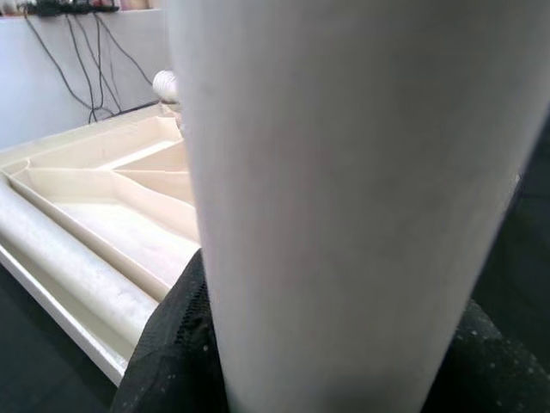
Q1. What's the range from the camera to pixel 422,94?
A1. about 43 millimetres

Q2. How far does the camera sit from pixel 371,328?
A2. about 57 millimetres

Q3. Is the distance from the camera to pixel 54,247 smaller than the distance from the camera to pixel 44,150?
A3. yes

